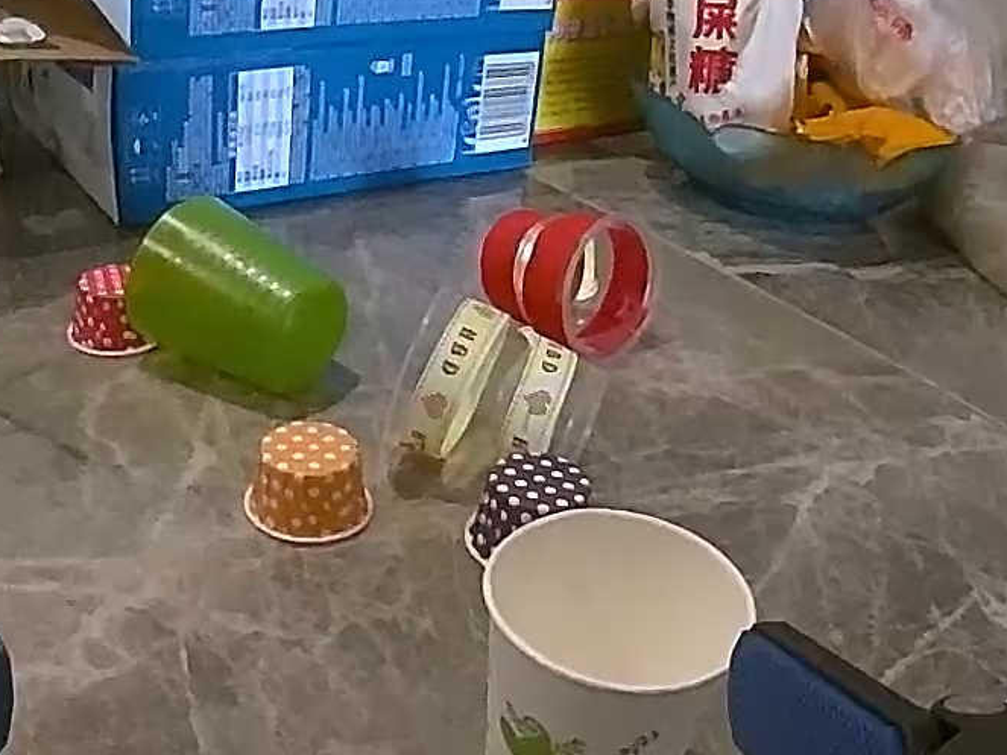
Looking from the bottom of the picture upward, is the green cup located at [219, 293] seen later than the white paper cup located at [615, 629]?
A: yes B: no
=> A
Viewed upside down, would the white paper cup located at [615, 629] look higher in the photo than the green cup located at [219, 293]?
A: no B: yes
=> B
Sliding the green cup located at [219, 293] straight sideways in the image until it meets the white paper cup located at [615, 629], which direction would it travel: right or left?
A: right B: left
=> A
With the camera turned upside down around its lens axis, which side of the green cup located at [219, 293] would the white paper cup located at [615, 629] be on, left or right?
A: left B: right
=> A
